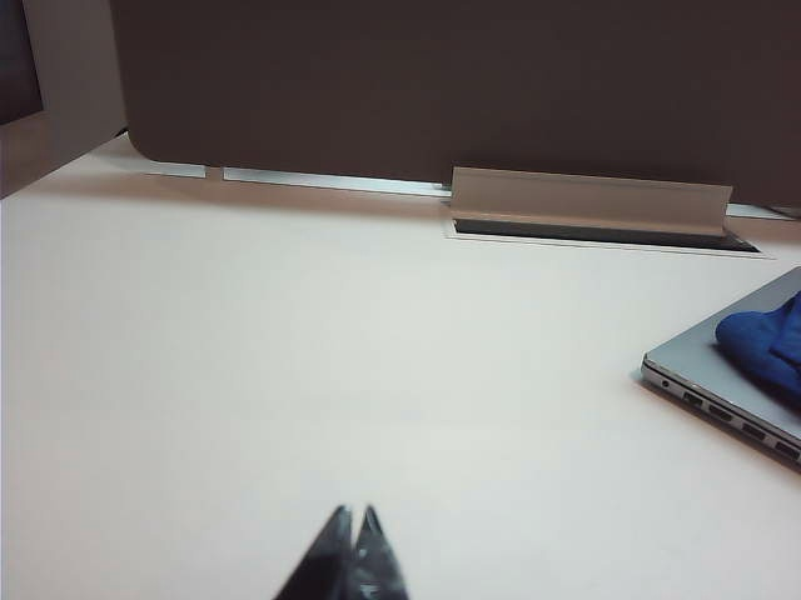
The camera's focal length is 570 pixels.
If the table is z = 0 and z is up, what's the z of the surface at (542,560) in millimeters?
0 millimeters
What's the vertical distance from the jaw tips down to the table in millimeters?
158 millimeters
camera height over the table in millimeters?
235 millimeters
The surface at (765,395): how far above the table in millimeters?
20 millimeters
